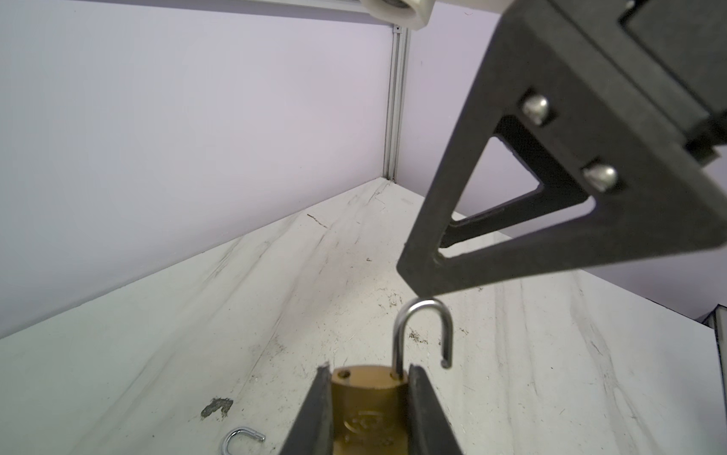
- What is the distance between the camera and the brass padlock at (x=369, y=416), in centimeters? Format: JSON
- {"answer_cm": 7.5}
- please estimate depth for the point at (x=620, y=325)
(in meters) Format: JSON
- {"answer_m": 0.439}
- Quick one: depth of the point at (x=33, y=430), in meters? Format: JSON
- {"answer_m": 0.311}
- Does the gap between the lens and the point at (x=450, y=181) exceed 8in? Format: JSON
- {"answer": false}
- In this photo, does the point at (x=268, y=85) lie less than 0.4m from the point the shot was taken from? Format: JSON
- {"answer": false}
